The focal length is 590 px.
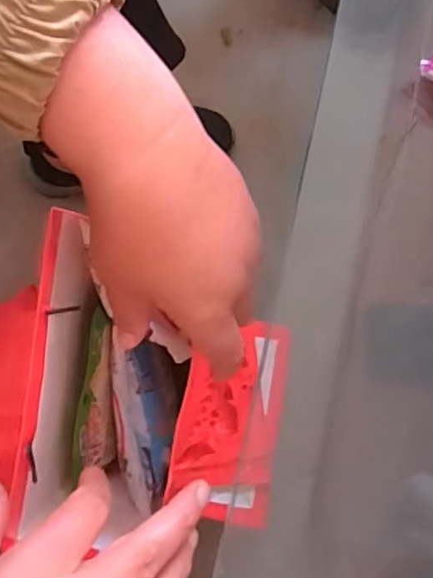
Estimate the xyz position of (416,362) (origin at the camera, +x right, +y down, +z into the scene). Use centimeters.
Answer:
(20.9, 6.9, 64.7)

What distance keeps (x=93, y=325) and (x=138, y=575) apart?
0.170 metres

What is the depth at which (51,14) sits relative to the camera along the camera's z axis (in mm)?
212

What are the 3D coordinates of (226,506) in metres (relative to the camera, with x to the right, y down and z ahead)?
(0.009, 0.203, 0.629)

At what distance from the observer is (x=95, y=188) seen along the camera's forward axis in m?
0.247

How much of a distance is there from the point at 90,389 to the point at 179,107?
0.809ft

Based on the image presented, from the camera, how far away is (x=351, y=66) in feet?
2.586

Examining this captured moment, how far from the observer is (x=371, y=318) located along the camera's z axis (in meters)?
0.691

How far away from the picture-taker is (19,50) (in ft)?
0.703

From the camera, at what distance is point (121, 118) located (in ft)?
0.755

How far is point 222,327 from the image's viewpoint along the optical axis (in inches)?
12.13

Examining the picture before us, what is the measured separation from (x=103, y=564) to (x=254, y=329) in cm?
32.9

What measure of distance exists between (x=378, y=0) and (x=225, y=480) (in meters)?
0.627

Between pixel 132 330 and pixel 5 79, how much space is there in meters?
0.155

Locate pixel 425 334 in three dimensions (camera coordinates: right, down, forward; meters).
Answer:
(0.221, 0.042, 0.650)

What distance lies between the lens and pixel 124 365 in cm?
42.4

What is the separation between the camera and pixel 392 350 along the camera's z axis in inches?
26.18

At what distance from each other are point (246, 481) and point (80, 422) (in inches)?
9.13
